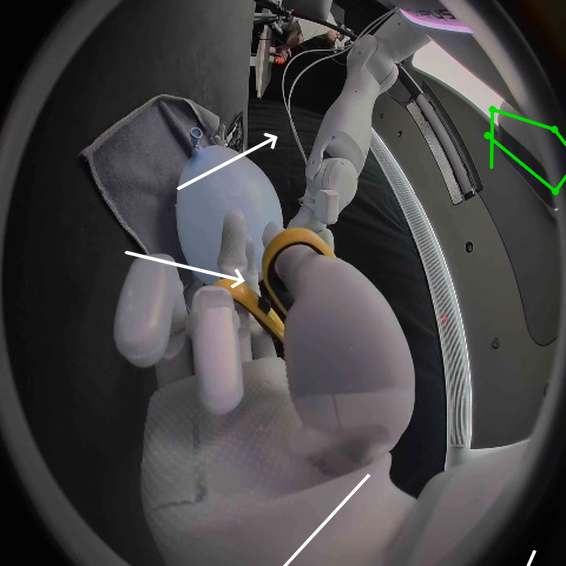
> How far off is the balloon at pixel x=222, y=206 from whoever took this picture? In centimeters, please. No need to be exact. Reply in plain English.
Seen from the camera, the balloon at pixel x=222, y=206 lies at a depth of 17 centimetres.
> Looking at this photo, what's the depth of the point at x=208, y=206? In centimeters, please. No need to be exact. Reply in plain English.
The estimated depth of the point at x=208, y=206 from the camera is 17 centimetres.
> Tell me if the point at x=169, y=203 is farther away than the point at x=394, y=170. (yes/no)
no
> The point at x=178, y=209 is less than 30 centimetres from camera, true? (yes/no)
yes
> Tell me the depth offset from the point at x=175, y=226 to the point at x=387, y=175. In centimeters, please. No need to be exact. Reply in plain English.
The depth of the point at x=387, y=175 exceeds that of the point at x=175, y=226 by 131 centimetres.
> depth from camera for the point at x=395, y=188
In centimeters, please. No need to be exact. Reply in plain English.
Relative to the camera, the point at x=395, y=188 sits at a depth of 141 centimetres.
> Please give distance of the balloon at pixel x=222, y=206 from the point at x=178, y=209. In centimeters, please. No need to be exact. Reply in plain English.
The Euclidean distance from the balloon at pixel x=222, y=206 to the point at x=178, y=209 measures 6 centimetres.
